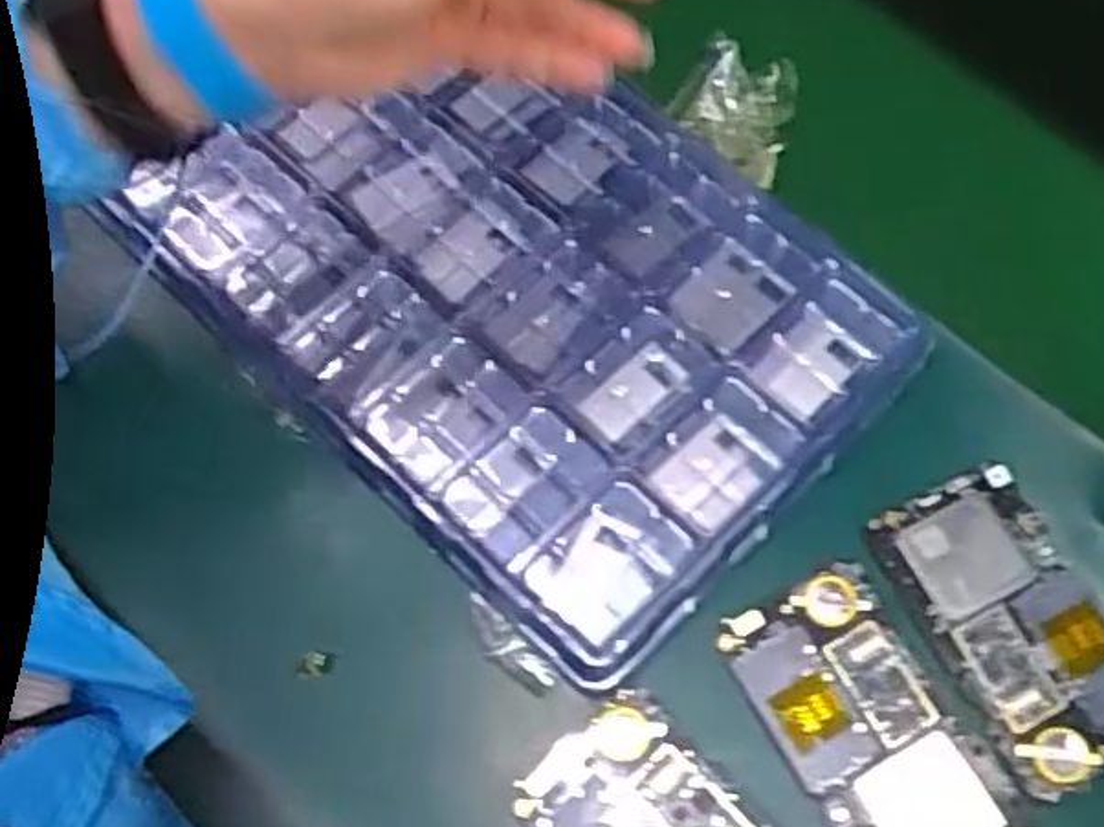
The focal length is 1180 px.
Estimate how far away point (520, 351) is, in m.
0.494
